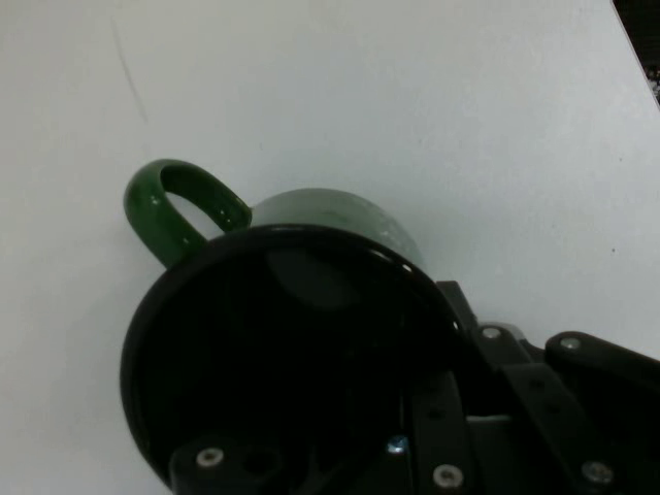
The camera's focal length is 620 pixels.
* **the point at (137, 160) depth value:** 0.244 metres
* **the point at (100, 327) range from camera:** 0.255 metres
* **point-to-point distance the point at (224, 47)–the point at (32, 121):** 0.082 metres
* **the point at (32, 121) depth (from camera):** 0.248 metres
